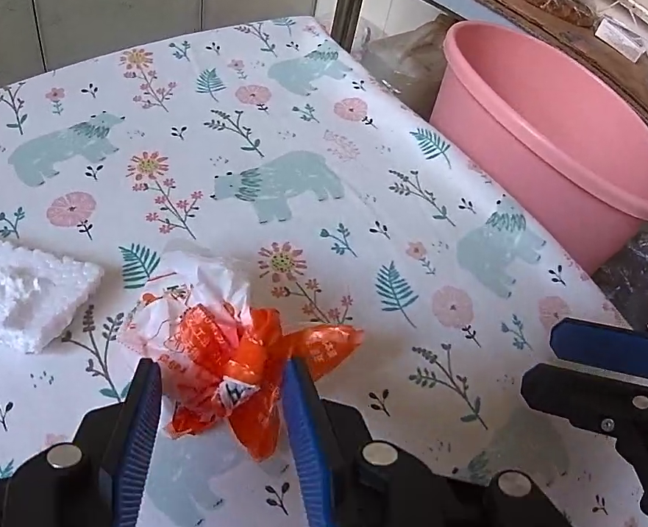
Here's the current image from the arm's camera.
The camera is separated from the spot at (439, 382) by 0.174 m.
The camera is separated from the spot at (540, 405) by 0.153 m.
The camera is separated from the spot at (257, 179) by 0.217 m.
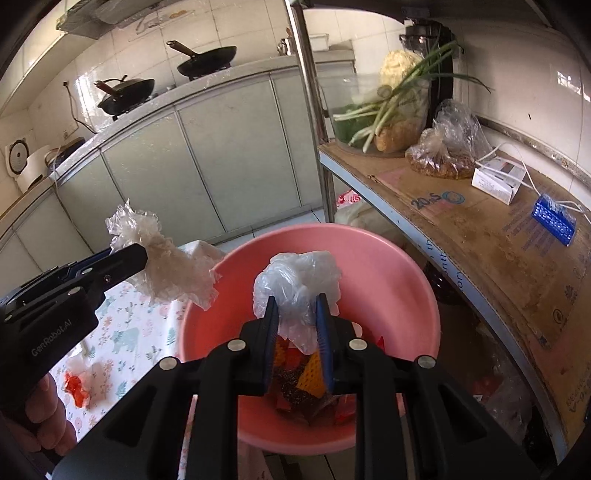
The camera is separated from the spot at (349, 383) by 0.065 m.
The camera is separated from the spot at (187, 359) by 0.156 m.
The camera is separated from the spot at (446, 79) by 0.265 m.
